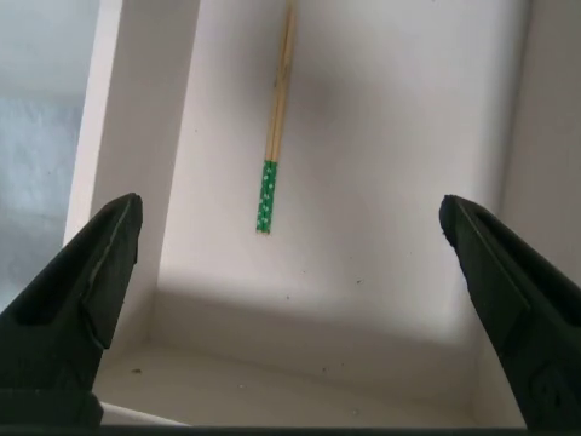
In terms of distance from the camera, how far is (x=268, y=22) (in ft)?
1.301

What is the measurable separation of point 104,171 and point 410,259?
0.931ft

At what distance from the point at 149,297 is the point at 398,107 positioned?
30.9cm

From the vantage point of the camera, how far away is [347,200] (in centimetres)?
39.5

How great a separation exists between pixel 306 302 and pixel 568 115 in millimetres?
259

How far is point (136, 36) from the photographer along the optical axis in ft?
0.976

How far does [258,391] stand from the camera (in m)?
0.337

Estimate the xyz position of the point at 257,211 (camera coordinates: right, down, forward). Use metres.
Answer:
(-0.034, -0.007, 0.404)

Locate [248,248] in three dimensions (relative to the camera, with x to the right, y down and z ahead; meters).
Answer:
(-0.043, 0.031, 0.405)

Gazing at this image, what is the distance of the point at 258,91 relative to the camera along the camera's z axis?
15.75 inches

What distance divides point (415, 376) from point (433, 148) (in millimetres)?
218

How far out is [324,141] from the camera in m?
0.396

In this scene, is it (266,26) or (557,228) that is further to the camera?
(266,26)

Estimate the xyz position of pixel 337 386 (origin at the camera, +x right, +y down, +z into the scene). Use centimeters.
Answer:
(4.3, 15.9, 37.6)

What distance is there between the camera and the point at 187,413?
0.918 ft

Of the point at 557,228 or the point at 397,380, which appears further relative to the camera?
the point at 397,380

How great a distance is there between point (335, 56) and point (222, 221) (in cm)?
19.9

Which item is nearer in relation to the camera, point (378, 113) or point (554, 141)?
point (554, 141)

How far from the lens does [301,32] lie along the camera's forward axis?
393 millimetres

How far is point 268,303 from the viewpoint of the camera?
0.402 meters

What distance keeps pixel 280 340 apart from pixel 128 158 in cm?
22.7
